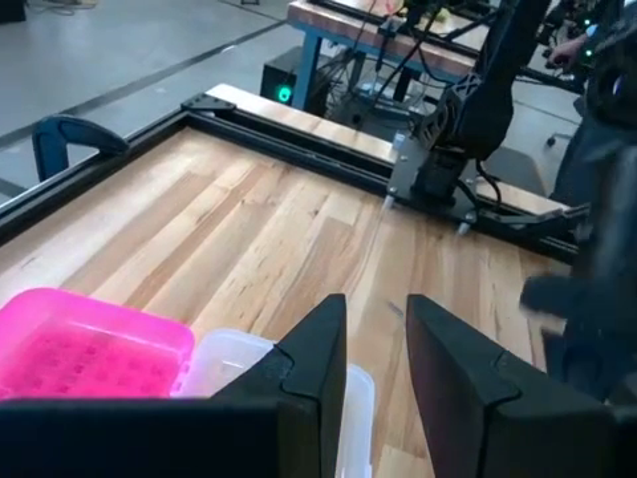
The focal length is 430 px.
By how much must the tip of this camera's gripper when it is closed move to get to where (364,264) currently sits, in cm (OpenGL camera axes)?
(3.5, -0.9, -37.0)

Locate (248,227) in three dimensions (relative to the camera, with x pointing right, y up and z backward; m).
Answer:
(-0.077, 0.013, -0.487)

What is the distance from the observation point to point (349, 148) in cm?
65.6

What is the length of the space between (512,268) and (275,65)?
67.51 inches

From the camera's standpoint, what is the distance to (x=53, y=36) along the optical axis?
2841 millimetres

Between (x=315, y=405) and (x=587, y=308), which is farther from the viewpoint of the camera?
(x=587, y=308)

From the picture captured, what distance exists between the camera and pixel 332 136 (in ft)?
2.27

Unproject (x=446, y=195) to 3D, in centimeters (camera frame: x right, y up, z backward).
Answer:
(17.4, 5.8, -57.5)

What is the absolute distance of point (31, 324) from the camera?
32.5cm

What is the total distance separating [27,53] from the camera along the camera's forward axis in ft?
8.45

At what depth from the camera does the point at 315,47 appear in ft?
5.12

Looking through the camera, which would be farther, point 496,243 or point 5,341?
point 496,243

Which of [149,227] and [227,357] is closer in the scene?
[227,357]

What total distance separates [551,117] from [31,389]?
436.5 cm

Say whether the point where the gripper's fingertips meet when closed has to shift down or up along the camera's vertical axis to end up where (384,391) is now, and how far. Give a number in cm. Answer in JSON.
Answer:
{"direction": "down", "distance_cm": 10.8}

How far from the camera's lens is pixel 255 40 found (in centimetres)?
367.8

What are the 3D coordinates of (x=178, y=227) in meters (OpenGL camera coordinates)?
(-0.147, 0.012, -0.462)

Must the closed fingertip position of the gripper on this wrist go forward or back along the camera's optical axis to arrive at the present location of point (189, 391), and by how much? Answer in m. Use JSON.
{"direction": "forward", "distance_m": 0.192}

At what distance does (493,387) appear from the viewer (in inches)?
2.38

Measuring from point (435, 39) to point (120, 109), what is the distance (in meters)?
1.67

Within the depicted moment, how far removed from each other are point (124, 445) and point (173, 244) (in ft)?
1.40

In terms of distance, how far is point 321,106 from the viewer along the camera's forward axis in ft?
7.08

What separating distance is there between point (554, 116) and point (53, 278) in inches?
170.93

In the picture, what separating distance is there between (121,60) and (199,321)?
114.97 inches

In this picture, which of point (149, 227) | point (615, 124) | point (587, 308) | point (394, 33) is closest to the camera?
point (587, 308)

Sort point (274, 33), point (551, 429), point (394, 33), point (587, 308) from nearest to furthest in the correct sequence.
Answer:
point (551, 429) → point (587, 308) → point (394, 33) → point (274, 33)

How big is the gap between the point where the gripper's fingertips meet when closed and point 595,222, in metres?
0.25
